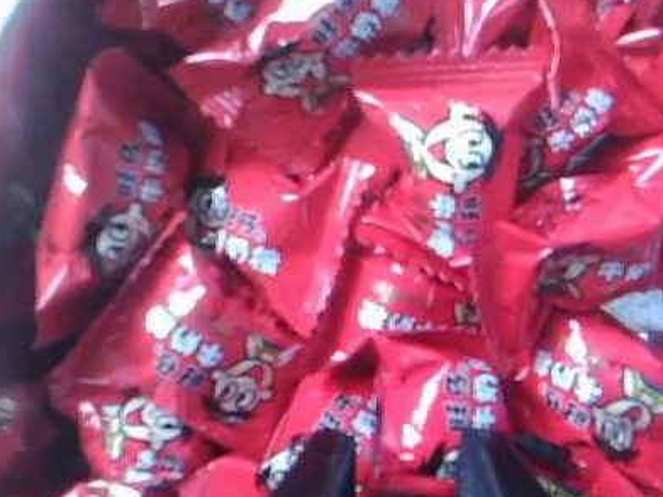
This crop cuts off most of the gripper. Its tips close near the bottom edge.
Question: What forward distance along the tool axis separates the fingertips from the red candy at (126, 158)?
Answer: ~2.8 cm

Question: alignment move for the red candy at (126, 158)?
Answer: 4.4 cm left, 4.2 cm up

